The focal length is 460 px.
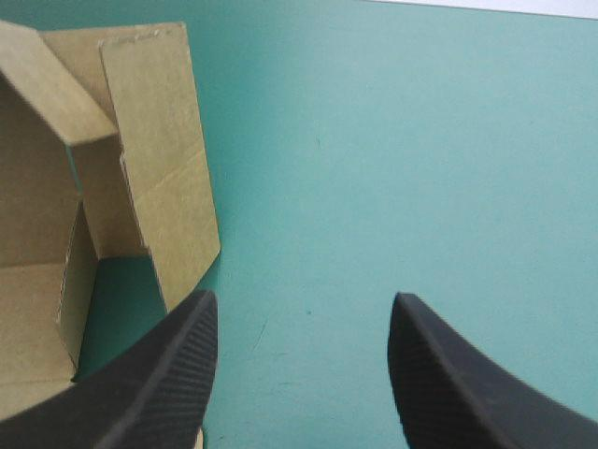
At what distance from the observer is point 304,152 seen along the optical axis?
45.1 cm

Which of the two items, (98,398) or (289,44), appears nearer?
(98,398)

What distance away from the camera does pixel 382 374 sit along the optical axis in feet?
1.14

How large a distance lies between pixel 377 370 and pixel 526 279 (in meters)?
0.15

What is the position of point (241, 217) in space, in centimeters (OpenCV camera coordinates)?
(-5.1, 1.3, 41.6)

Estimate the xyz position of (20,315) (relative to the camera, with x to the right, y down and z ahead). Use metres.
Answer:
(-0.220, 0.089, 0.368)

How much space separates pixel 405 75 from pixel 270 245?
24.7cm

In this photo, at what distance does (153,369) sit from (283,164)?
1.210 ft

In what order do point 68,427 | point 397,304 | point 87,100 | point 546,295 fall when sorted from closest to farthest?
point 68,427
point 397,304
point 87,100
point 546,295

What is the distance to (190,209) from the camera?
34.2 cm

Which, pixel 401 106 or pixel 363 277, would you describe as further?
pixel 401 106

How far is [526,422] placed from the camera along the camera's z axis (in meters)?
0.07

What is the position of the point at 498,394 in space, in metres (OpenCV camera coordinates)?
(0.032, 0.031, 0.075)

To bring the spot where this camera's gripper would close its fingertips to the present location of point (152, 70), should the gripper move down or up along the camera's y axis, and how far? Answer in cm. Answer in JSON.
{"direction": "up", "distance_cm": 11.1}

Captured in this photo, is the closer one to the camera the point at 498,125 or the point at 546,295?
the point at 546,295

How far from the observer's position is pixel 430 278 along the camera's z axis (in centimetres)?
38.7

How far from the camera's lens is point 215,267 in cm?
39.1

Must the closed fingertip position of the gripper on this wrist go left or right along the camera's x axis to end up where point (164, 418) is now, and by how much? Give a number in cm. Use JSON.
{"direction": "left", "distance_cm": 2.5}

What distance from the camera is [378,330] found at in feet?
1.20

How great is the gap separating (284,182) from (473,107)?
214 mm

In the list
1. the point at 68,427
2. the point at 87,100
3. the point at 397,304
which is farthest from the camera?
the point at 87,100

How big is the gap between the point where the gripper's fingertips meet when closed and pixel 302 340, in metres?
0.24

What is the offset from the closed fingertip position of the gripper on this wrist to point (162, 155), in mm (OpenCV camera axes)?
(-89, -63, 175)

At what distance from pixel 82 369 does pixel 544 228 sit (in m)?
0.40

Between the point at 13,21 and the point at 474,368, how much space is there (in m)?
0.64

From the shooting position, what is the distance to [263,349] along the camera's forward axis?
350 mm

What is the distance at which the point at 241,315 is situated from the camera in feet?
1.20
